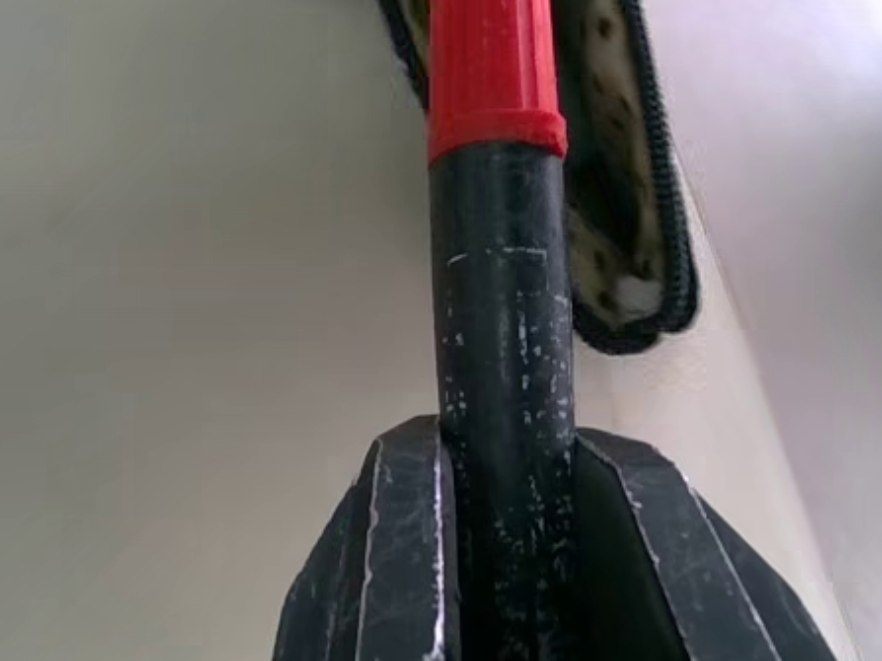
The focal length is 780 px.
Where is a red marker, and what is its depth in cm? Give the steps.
Pixel: (498, 283)
Edge pixels: (437, 368), (571, 363)
Span in the image = sqrt((571 - 437)^2 + (368 - 363)^2) = 134 px
True span ≈ 1.6 cm
Depth = focal length * true span / span in the image = 780 * 1.6 / 134 = 9.3 cm
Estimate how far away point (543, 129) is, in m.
0.093
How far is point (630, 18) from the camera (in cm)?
16.2
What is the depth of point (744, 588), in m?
0.063
